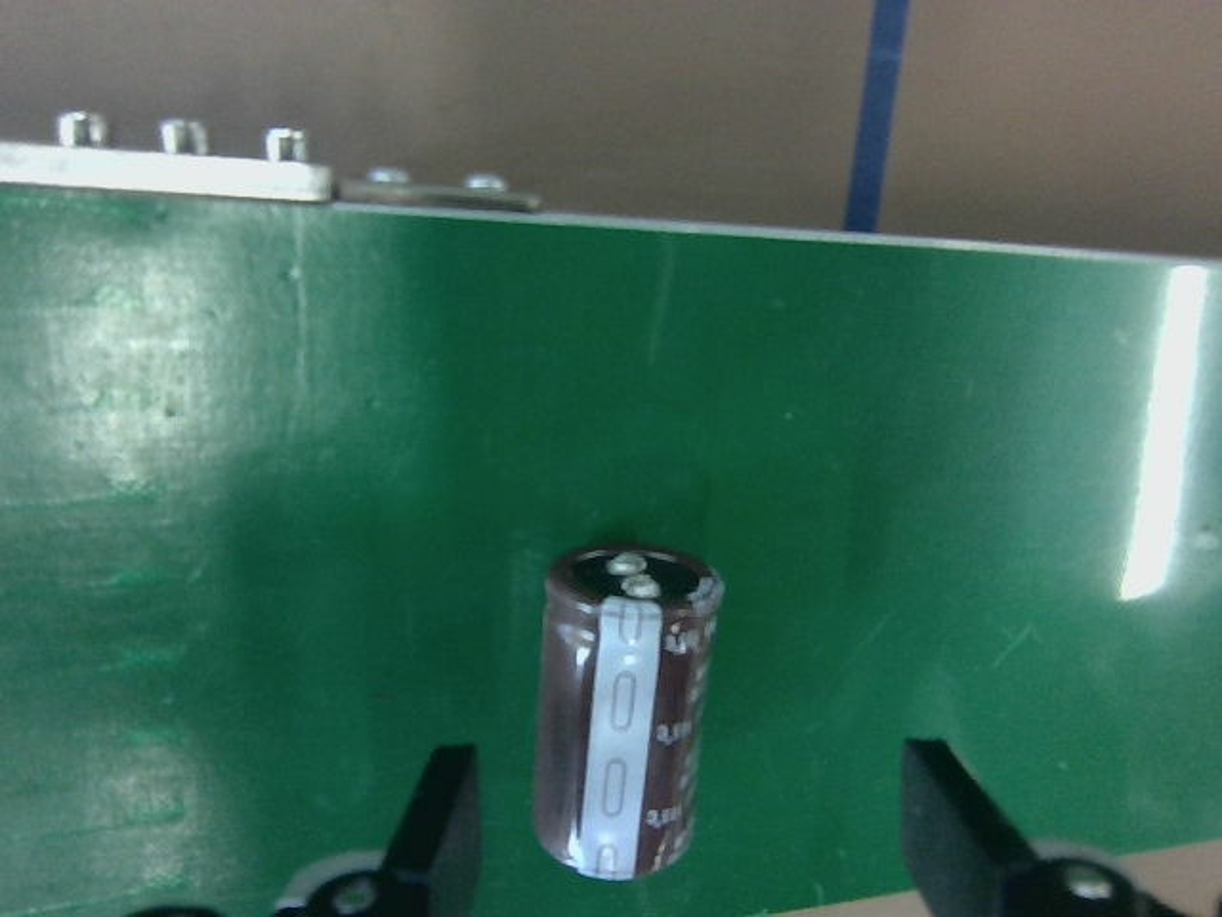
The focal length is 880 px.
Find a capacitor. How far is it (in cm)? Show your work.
Pixel: (631, 621)
Edges: (597, 878), (639, 548)
Apparent span = √((639 - 597)² + (878 - 548)²) = 333 px
True span ≈ 6.0 cm
Depth = focal length · true span / apparent span = 880 · 6.0 / 333 = 15.9 cm
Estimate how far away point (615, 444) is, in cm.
16.6
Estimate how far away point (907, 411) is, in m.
0.181
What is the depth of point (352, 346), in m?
0.148
